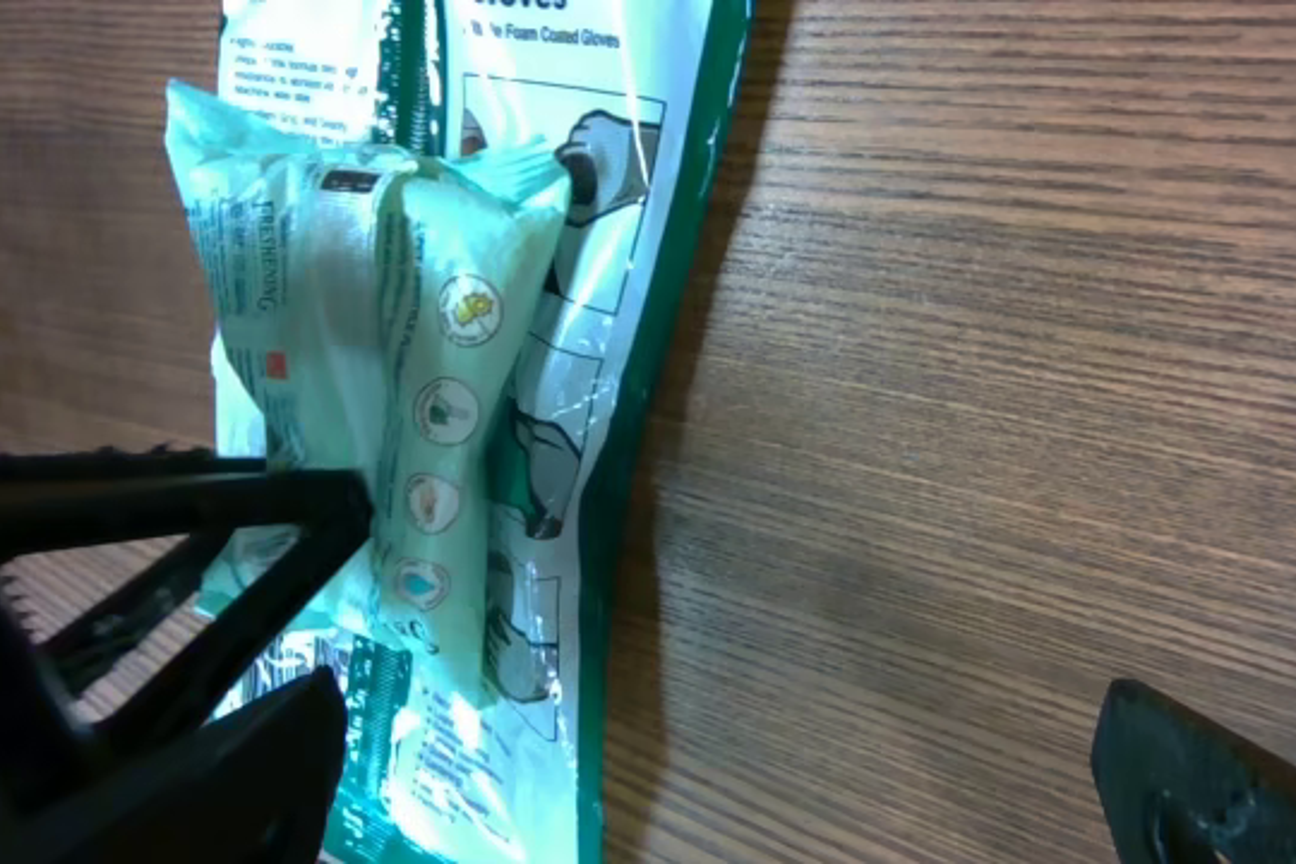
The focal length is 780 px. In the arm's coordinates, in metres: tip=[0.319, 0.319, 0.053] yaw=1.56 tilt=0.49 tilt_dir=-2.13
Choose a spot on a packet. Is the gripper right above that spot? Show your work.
Packet: pixel (452, 75)
Spot straight below the gripper: (855, 555)
Gap right in the image ≈ -0.082 m
Gap up in the image ≈ 0.093 m
Image right, in the arm's axes = (cos(yaw), sin(yaw)) = (cos(1.56), sin(1.56)) = (0.011, 1.000)
Image up, in the arm's axes = (-sin(yaw), cos(yaw)) = (-1.000, 0.011)
Move = gap right × image right + gap up × image up = -0.082 × (0.011, 1.000) + 0.093 × (-1.000, 0.011) = (-0.094, -0.081) m
Goal = tip + move = (0.319, 0.319) + (-0.094, -0.081) = (0.225, 0.238) m
Distance to move = √((-0.094)² + (-0.081)²) = 0.124 m
Lined up (within 0.02 m)? 0.124 ≥ 0.02, so no
